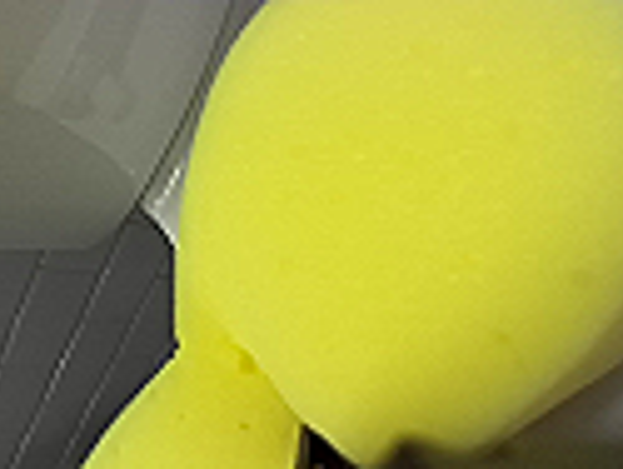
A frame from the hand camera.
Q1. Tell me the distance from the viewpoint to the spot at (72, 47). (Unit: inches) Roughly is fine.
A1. 8 in.

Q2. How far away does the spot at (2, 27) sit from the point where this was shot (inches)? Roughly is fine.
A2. 8 in.

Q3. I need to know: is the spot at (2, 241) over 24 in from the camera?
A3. Nope.

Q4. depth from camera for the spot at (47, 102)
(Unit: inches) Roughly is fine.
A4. 9 in.

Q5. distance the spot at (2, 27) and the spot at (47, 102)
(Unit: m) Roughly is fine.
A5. 0.04 m.

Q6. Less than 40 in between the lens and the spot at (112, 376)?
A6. Yep.

